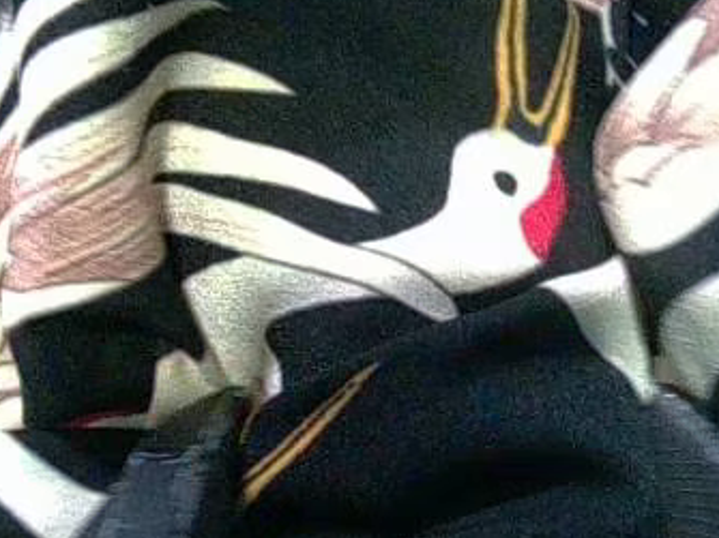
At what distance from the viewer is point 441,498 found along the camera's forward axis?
4.17 inches

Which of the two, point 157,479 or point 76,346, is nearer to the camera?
point 157,479

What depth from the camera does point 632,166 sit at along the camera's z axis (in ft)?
0.36

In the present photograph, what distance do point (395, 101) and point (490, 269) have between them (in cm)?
2.4

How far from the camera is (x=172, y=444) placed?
9.2 cm

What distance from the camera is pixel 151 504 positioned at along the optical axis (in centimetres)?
8.2

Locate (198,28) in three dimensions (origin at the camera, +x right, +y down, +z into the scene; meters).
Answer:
(-0.019, -0.028, 0.103)

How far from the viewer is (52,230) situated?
10.1 cm

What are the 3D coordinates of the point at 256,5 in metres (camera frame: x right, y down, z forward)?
(-0.012, -0.031, 0.104)

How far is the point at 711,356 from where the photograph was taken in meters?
0.10

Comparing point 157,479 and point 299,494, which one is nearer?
point 157,479

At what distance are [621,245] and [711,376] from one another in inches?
0.85

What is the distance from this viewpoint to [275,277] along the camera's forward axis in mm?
102

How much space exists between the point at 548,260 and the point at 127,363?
0.06 m

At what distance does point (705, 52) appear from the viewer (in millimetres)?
106

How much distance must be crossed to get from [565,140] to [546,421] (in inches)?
1.49

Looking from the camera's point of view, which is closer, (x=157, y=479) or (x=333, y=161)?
(x=157, y=479)

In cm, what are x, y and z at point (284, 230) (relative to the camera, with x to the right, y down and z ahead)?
(-0.9, -0.4, 10.3)

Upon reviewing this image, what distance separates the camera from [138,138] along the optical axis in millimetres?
102

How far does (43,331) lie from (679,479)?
0.07m

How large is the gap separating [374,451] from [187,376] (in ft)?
0.09
